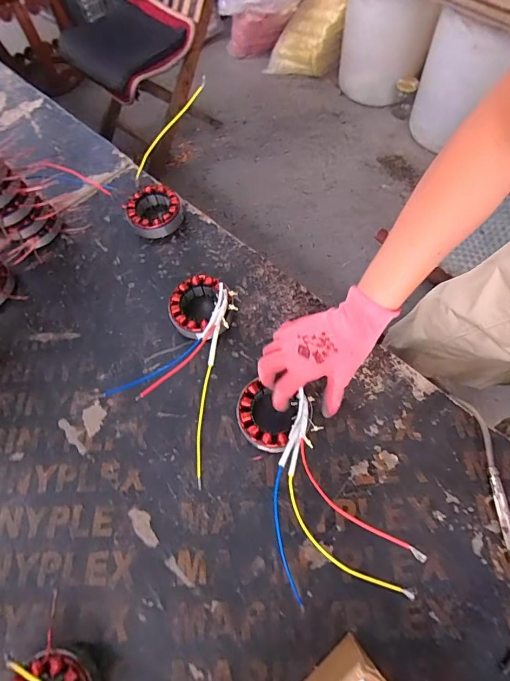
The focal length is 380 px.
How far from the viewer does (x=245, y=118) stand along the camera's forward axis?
1.491m

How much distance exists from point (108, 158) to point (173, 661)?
0.743 m

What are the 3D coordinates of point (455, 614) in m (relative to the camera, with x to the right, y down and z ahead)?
(0.198, 0.268, 0.393)

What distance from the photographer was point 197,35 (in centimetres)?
114.0

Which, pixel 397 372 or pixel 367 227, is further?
pixel 367 227

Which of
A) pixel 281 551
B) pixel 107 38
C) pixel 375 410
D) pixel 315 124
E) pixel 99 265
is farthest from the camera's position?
pixel 315 124

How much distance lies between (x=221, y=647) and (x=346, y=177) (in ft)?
4.563

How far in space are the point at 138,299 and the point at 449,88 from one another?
4.350 ft

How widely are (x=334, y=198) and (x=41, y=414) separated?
118.3 cm

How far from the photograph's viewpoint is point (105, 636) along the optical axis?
0.406 m

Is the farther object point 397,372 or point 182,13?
point 182,13

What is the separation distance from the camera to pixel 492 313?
54.2 centimetres

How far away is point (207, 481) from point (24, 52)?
81.06 inches

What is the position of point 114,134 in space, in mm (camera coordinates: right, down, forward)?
(-549, -811, 1442)

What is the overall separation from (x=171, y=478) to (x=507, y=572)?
0.368 meters

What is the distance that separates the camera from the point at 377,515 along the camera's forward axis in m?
0.434

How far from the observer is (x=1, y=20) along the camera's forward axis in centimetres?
136.5

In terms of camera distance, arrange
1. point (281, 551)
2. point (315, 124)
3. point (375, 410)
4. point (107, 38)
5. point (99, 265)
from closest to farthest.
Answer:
1. point (281, 551)
2. point (375, 410)
3. point (99, 265)
4. point (107, 38)
5. point (315, 124)

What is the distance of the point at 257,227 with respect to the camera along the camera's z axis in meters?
1.292

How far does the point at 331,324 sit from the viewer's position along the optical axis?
41.1 cm

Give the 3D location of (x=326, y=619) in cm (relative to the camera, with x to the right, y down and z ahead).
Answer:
(7.1, 27.5, 39.7)

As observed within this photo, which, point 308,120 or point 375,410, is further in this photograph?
point 308,120

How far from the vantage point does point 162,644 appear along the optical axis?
0.402 meters
